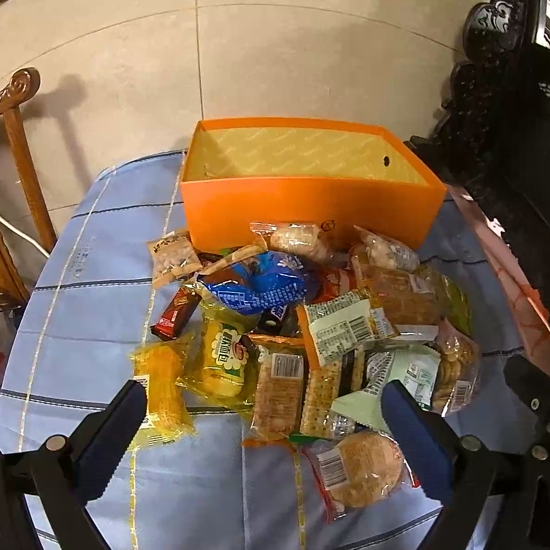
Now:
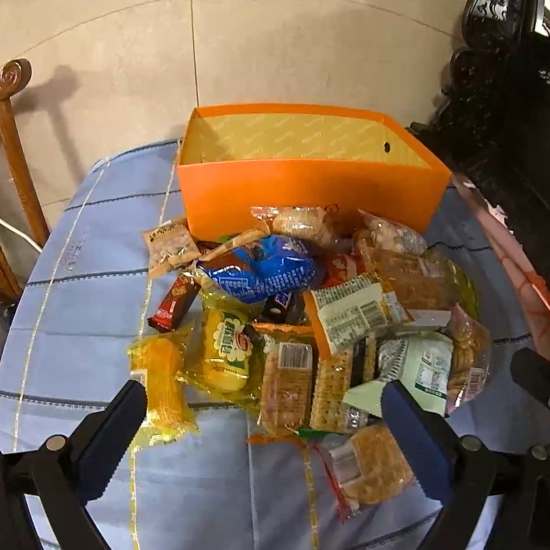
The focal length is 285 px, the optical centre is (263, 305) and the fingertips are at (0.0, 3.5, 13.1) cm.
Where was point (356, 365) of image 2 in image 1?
[344, 376]
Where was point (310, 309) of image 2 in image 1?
[302, 323]
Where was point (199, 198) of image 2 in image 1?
[202, 212]
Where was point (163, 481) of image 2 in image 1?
[161, 479]
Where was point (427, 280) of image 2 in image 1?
[417, 296]
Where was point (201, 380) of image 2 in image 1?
[199, 386]
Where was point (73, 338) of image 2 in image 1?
[78, 343]
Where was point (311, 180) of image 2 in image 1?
[309, 197]
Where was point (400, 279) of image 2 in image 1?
[390, 295]
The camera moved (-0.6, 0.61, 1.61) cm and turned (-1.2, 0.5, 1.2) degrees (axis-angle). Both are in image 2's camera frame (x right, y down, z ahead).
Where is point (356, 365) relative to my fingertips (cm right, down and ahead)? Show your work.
Same point in image 1: (344, 376)
Lens distortion: small
Without the rotation = (344, 376) rotated by (1.2, -0.5, -1.2) degrees = (342, 368)
Parallax in x = 342 - 356 = -14 px
Pixels from centre = 342 - 263 = 79 px
Depth = (focal length × move right - pixels from centre × move ahead) / parallax = (285 × (-0.6) - 79 × 1.61) / (-14) = (-171 - 127.19) / (-14) = -298.19 / (-14) = 21.3 cm
Right of the camera ≈ 7.3 cm
Down from the camera ≈ 4.8 cm
From the fingertips = (right, down, depth) - fingertips = (7.3, 4.8, 21.3) - (0.0, 3.5, 13.1) = (7.3, 1.3, 8.2) cm
Would closing now pinch that exact spot? no
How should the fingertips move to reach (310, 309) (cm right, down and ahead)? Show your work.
Same point in image 1: (302, 323)
Lens distortion: small
Without the rotation = (302, 323) rotated by (1.2, -0.5, -1.2) degrees = (300, 316)
Parallax in x = 300 - 310 = -10 px
Pixels from centre = 300 - 263 = 37 px
Depth = (focal length × move right - pixels from centre × move ahead) / parallax = (285 × (-0.6) - 37 × 1.61) / (-10) = (-171 - 59.57) / (-10) = -230.57 / (-10) = 23.1 cm
Right of the camera = (x - centre x) × depth / focal length = (310 - 263) × 23.1 / 285 = 3.8 cm
Down from the camera = (y - centre y) × depth / focal length = (309 - 305) × 23.1 / 285 = 0.3 cm
From the fingertips = (right, down, depth) - fingertips = (3.8, 0.3, 23.1) - (0.0, 3.5, 13.1) = (3.8, -3.2, 10.0) cm
Would closing now pinch that exact spot? no
